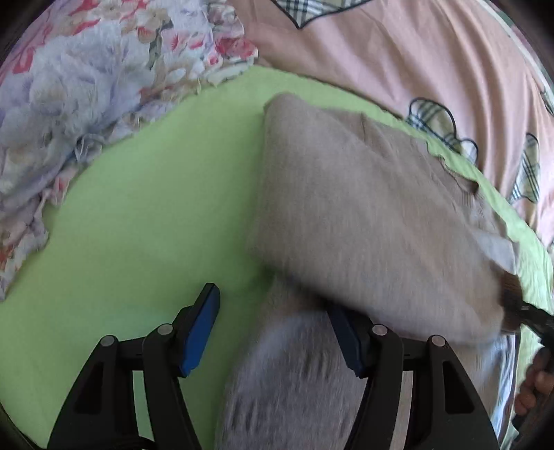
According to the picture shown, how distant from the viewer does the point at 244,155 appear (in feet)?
0.542

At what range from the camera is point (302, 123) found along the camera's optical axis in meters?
0.150

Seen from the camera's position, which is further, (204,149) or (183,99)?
(183,99)

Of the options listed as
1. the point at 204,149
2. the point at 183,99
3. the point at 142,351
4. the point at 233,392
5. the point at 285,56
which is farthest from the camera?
the point at 285,56

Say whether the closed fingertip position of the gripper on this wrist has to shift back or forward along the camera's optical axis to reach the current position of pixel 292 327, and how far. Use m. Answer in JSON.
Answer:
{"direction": "back", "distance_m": 0.027}

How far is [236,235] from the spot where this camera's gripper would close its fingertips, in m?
0.040

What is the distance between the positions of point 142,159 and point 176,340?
148 millimetres

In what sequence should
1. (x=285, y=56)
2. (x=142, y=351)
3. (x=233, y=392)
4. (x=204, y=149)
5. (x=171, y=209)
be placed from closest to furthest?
(x=142, y=351) < (x=233, y=392) < (x=171, y=209) < (x=204, y=149) < (x=285, y=56)

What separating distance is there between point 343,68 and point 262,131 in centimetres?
18.5

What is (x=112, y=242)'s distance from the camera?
0.368 ft

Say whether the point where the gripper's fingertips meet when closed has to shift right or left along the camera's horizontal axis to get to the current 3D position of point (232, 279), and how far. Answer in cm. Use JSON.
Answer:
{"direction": "left", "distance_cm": 2.3}

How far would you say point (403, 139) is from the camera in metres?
0.216

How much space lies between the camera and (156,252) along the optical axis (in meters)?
0.117

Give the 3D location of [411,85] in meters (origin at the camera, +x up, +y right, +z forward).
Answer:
(0.223, 0.210, 0.215)

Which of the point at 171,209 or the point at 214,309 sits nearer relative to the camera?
the point at 214,309

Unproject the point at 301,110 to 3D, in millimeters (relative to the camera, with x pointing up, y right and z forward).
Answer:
(105, 25, 162)

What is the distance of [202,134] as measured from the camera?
171 mm

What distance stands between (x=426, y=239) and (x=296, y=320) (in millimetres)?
121

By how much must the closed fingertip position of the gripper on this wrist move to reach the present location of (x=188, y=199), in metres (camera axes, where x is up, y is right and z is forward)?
(0.058, -0.058, 0.008)

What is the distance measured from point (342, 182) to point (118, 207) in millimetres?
155

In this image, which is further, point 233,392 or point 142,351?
point 233,392

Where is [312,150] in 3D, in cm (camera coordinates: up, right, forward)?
(5.5, 2.6, 13.5)

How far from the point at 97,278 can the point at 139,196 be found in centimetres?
6.5

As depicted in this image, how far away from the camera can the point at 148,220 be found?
0.412 feet

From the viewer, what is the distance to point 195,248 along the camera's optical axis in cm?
12.4

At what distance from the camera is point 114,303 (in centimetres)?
9.5
